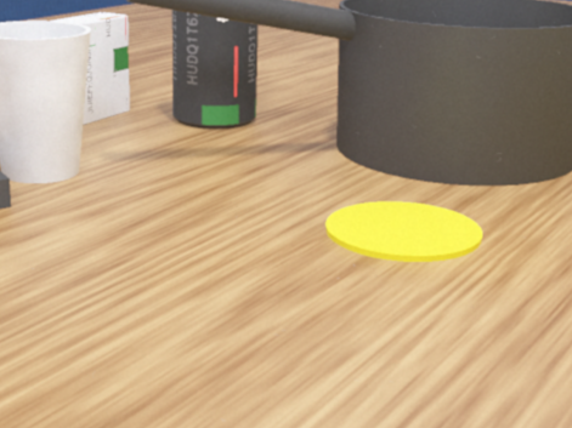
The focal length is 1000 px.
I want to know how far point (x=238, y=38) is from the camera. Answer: 0.834 meters
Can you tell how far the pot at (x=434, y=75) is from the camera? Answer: 0.705 meters
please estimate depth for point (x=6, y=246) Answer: 0.589 meters
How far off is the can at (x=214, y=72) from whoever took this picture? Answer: 0.837 meters
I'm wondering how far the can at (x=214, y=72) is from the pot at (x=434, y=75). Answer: 0.212 meters
